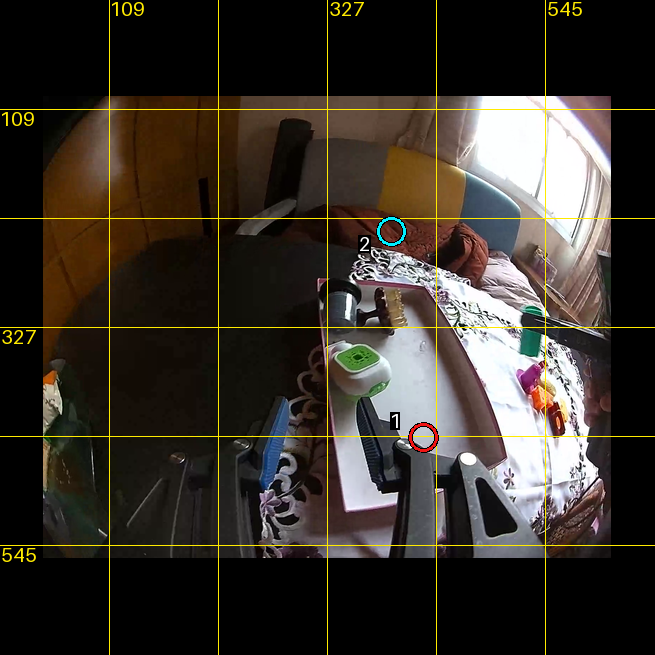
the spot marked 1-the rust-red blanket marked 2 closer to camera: spot marked 1
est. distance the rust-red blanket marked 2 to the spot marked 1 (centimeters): 71.4
